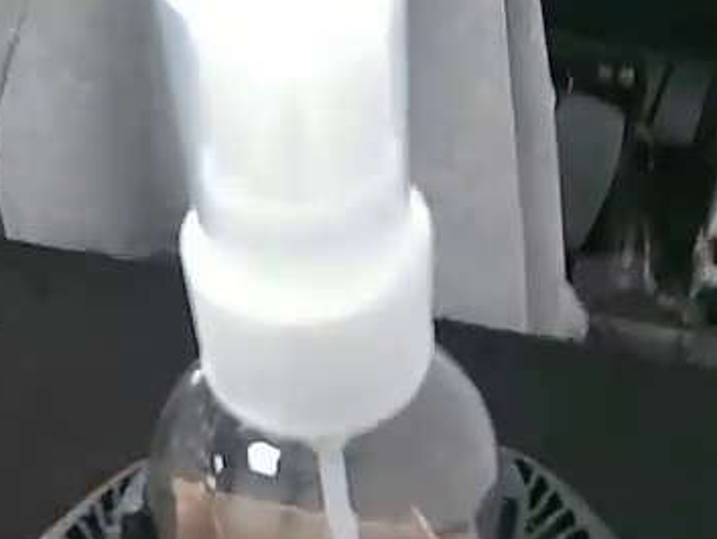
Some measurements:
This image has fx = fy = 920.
Prompt: In this image, which is closer: the point at (541, 96) or the capped bottle at (307, 462)?
Response: capped bottle at (307, 462)

Prompt: Compare the point at (492, 318) with the point at (198, 7): which one is closer to the camera?
Response: point at (198, 7)

Prompt: What's the additional depth of the point at (439, 106) compared with the point at (539, 535)? I need it in inches. Just the number.
Response: 13.4

Prompt: dist the capped bottle at (307, 462) to the point at (541, 96)? I need it in inches. Just the number.
Response: 14.8

